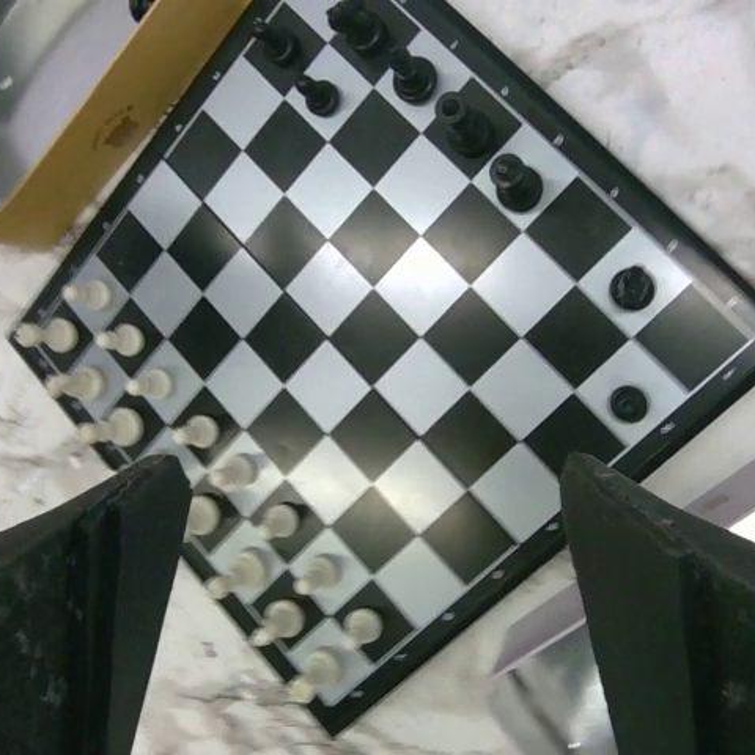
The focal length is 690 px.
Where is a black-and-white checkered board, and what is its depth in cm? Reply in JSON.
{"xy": [379, 318], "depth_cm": 31.1}
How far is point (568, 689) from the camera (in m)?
0.310
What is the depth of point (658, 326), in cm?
27.5
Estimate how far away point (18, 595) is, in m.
0.085
